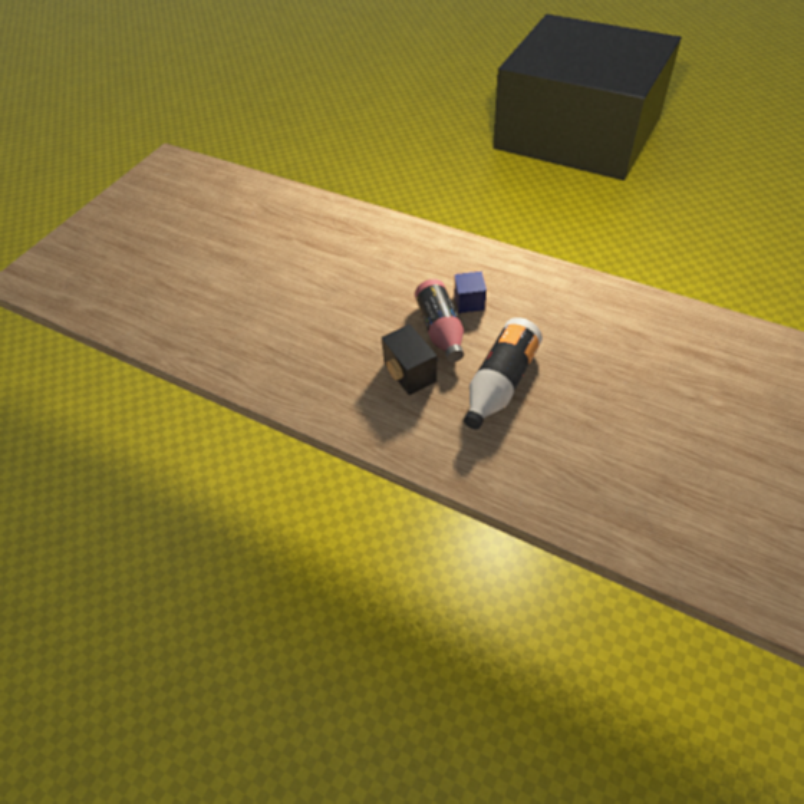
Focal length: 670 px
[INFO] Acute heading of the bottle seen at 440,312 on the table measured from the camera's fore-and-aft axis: 10°
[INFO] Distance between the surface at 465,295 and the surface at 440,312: 7 centimeters
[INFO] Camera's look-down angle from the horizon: 53°
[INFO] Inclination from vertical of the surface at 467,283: 90°
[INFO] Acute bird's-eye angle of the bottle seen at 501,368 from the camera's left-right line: 62°
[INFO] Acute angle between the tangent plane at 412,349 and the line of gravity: 90°
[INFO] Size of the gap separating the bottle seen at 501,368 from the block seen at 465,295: 8 centimeters
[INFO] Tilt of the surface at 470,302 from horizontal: 90°
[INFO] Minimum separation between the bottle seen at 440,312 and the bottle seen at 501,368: 4 centimeters
